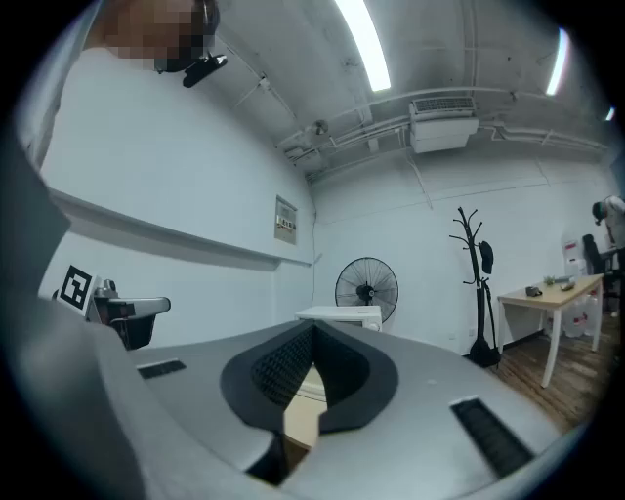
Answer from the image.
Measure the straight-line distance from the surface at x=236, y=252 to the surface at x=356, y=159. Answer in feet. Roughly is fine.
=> 8 feet.
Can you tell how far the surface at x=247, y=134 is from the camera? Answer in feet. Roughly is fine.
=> 5 feet.
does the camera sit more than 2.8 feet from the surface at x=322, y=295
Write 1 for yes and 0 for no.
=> 1
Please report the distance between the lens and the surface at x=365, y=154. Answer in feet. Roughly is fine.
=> 7 feet.
